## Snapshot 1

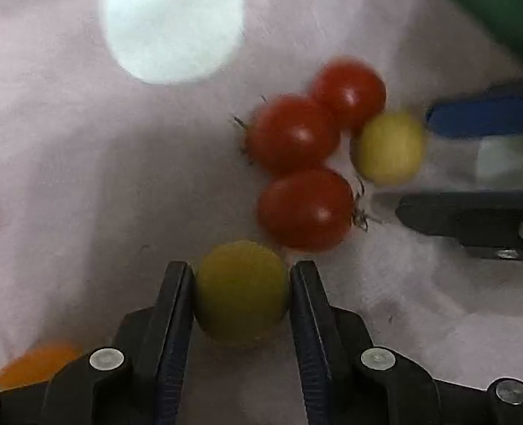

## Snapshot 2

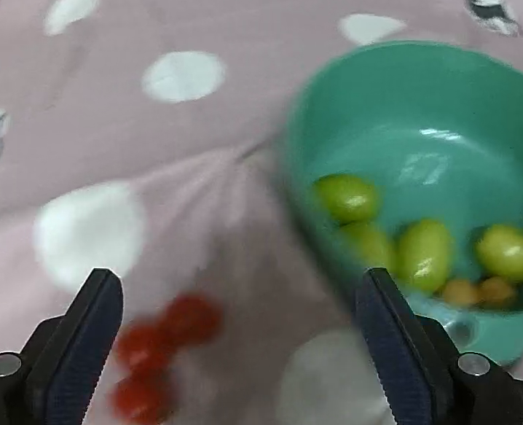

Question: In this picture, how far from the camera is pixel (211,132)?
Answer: 33.6 cm

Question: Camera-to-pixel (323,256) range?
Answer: 23.4 cm

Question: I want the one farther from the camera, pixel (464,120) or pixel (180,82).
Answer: pixel (180,82)

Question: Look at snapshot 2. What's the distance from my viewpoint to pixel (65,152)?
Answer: 31.9 cm

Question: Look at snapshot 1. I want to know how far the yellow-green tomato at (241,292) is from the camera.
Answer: 11.1 cm

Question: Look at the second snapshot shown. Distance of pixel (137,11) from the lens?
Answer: 42.6 cm

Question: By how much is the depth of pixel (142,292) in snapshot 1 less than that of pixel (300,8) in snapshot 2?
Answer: 30.2 cm

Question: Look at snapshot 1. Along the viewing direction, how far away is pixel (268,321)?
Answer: 11.4 cm

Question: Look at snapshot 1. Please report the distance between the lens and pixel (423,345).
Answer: 14.0 cm

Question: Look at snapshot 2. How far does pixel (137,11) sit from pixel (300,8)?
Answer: 17.5 cm

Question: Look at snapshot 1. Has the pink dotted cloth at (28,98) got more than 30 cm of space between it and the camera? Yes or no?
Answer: no

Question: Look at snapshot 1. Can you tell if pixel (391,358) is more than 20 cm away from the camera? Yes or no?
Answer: no

